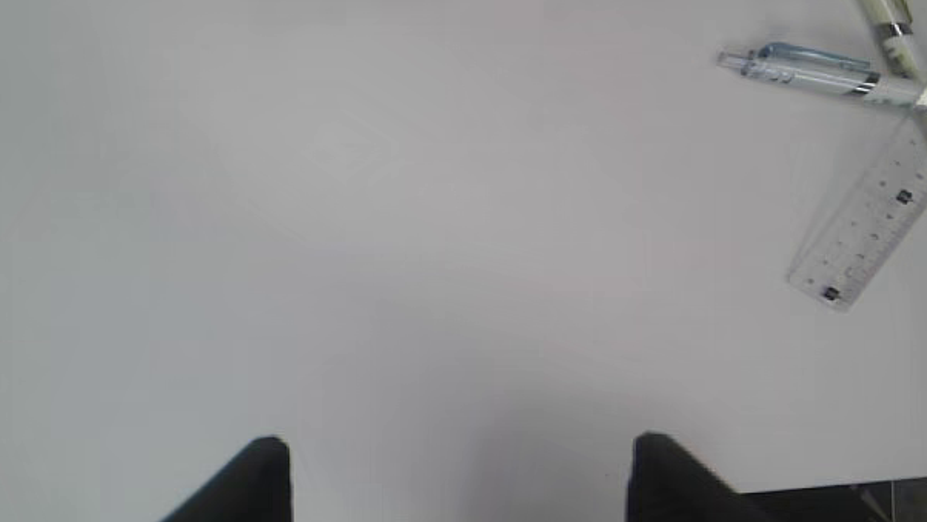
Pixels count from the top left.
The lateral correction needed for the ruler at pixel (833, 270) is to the right.
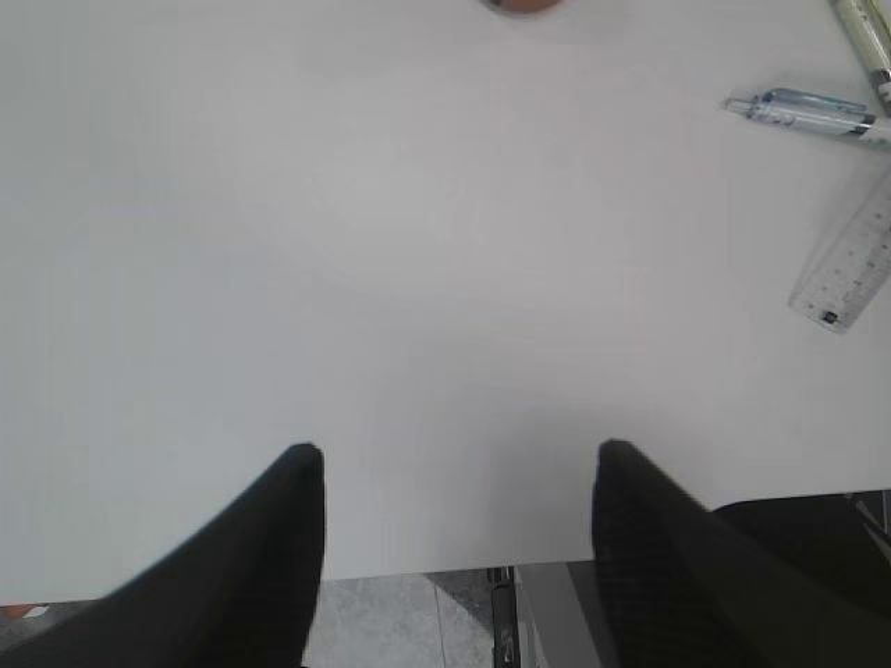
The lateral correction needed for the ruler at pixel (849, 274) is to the right.
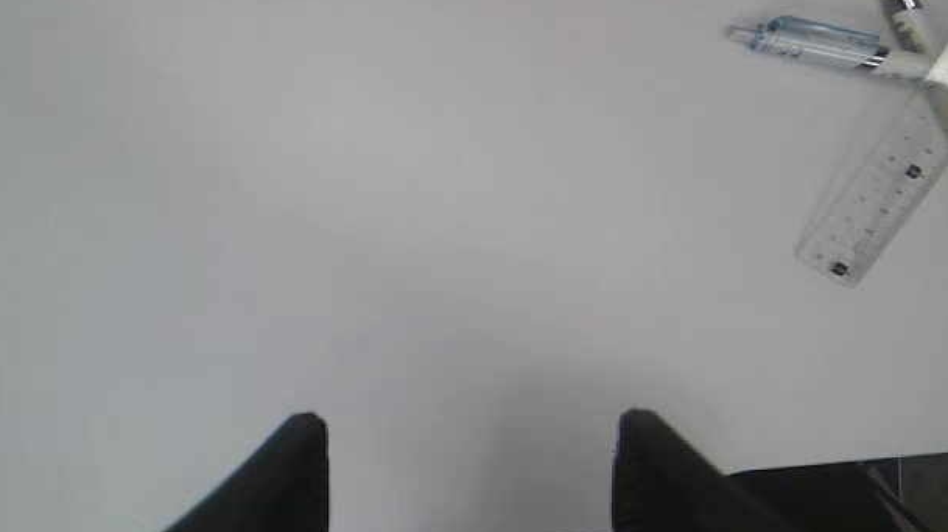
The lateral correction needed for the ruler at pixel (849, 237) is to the right.
